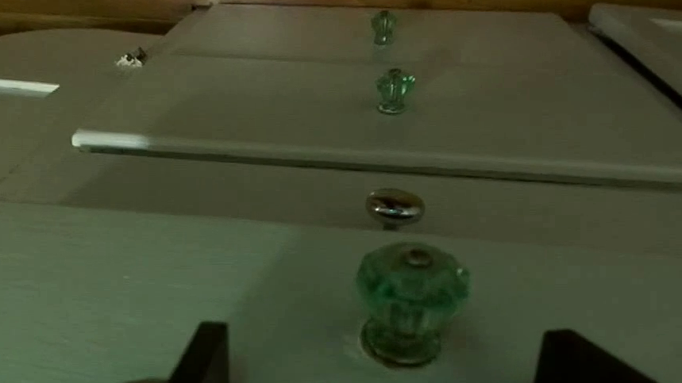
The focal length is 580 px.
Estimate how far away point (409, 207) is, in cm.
29.7
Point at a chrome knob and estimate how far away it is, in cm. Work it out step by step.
Location: (394, 205)
Edges: (366, 208), (424, 208)
Size in pixels = 424 - 366 = 58 px
Real size ≈ 2.9 cm
Depth = focal length * real size / size in pixels = 580 * 2.9 / 58 = 29.0 cm
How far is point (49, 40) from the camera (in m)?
0.665
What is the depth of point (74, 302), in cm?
18.8
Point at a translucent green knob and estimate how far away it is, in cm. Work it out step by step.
Location: (412, 281)
Edges: (356, 278), (447, 324)
Size in pixels = sqrt((447 - 356)^2 + (324 - 278)^2) = 102 px
Real size ≈ 2.7 cm
Depth = focal length * real size / size in pixels = 580 * 2.7 / 102 = 15.4 cm
